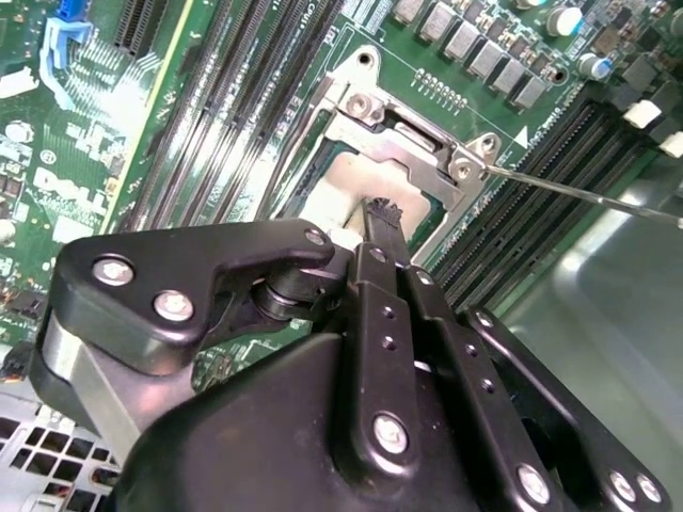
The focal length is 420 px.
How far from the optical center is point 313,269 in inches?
4.37

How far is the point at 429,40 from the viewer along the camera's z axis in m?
0.14

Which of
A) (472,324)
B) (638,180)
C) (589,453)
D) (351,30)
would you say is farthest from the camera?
(638,180)

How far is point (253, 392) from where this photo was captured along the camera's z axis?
0.07 meters

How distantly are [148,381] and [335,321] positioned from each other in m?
0.05

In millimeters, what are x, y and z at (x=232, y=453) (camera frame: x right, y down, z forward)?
(-14, 27, 56)

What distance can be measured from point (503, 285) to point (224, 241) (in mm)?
142

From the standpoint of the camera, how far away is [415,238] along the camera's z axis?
0.17 m

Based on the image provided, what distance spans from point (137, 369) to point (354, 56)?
0.386ft

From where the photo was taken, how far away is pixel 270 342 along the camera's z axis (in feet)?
0.67

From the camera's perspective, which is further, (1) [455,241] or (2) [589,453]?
(1) [455,241]

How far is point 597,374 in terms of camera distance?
15.4cm

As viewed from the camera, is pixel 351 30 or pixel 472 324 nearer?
pixel 472 324

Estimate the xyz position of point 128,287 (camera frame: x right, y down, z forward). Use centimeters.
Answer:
(-3.5, 0.6, 6.9)

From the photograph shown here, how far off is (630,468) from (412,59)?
129mm

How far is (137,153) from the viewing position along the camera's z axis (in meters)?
0.12

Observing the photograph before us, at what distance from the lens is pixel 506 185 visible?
167 millimetres
